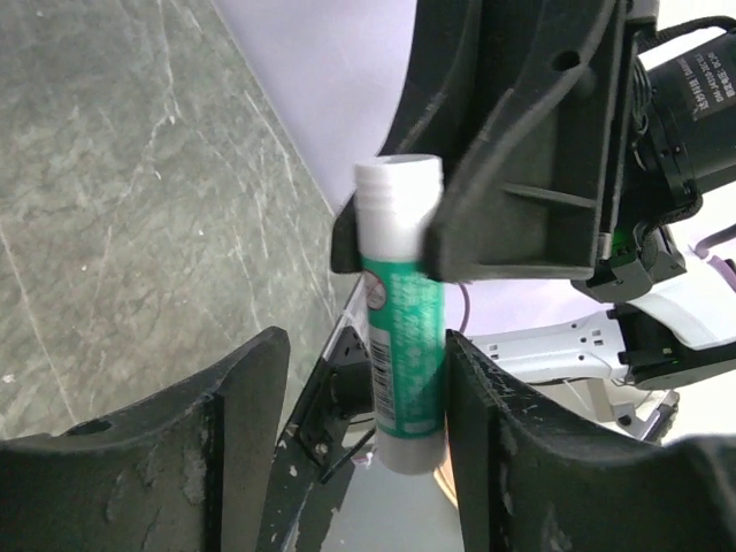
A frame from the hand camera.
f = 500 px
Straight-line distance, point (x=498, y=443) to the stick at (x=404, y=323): 4.4 cm.
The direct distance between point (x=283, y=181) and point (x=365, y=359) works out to 26.6 cm.
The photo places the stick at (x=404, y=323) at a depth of 11.6 cm.
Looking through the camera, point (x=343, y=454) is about 59.9 cm away.
